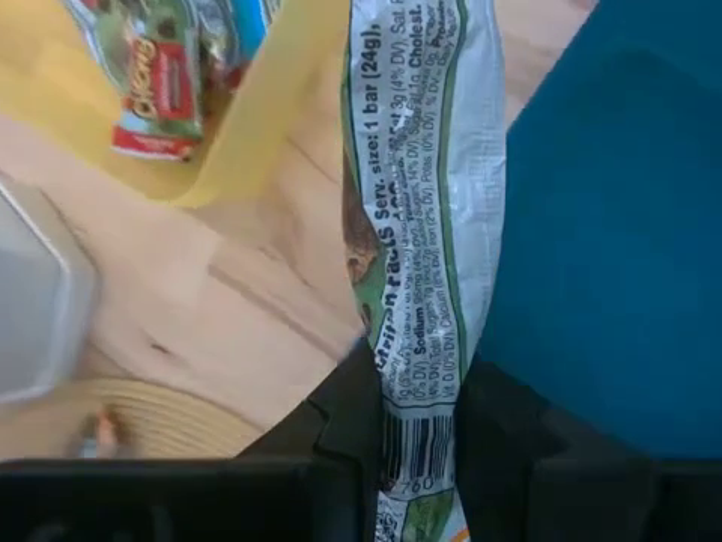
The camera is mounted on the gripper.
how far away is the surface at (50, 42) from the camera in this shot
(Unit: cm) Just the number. 26.8
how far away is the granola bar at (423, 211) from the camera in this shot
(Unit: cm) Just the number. 7.3
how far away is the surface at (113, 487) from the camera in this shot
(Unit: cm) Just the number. 3.5
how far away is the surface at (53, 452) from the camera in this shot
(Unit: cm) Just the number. 28.5
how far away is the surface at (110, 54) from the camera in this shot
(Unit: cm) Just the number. 22.5
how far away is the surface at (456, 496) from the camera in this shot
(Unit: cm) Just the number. 8.7
